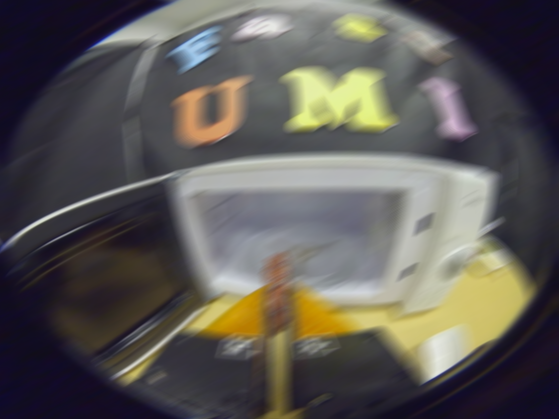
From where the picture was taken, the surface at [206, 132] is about 0.631 meters away.
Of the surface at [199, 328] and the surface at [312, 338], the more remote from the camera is the surface at [199, 328].
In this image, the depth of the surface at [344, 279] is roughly 0.280 meters.
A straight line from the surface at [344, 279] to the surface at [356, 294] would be 0.041 meters long.
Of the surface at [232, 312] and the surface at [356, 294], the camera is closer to the surface at [232, 312].
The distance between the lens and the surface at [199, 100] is 0.591 meters.
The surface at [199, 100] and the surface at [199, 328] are 0.832 meters apart.
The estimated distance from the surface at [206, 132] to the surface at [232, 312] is 0.721 meters.
